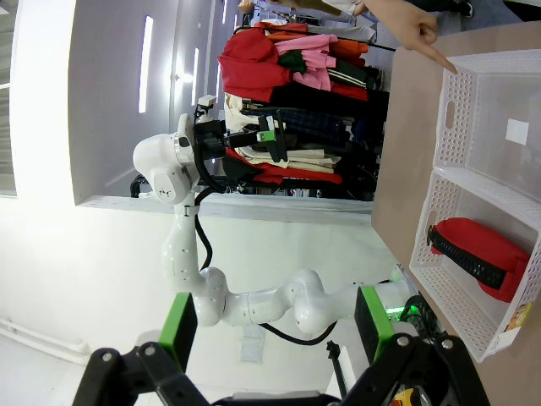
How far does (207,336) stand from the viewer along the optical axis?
2438 millimetres

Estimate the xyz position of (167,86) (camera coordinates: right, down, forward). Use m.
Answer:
(-1.361, -1.569, 3.568)

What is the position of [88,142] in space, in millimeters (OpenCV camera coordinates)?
(-1403, -502, 1992)

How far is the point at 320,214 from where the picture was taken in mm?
1969

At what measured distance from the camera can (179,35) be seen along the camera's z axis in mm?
3506

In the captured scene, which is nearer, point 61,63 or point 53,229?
point 61,63

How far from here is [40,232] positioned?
193.9 cm

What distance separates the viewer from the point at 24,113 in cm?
159.6

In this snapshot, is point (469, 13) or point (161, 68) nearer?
point (469, 13)

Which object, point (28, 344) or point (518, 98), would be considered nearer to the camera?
point (518, 98)

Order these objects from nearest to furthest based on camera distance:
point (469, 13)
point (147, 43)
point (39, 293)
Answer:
point (469, 13), point (39, 293), point (147, 43)

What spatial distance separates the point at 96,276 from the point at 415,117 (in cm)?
232.4

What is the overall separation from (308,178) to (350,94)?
621 millimetres

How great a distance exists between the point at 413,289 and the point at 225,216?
1.222 m

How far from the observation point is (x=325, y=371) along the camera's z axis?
258.9cm

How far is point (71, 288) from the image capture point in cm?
211.3

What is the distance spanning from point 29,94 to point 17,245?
4.276 ft

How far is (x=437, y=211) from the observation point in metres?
0.540

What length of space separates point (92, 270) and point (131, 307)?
422mm

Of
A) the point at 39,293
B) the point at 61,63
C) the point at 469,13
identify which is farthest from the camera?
the point at 39,293

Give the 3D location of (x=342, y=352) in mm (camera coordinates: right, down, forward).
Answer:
(323, 672, 1308)

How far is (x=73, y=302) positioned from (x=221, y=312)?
2076mm

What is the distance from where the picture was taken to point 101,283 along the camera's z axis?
208.1cm
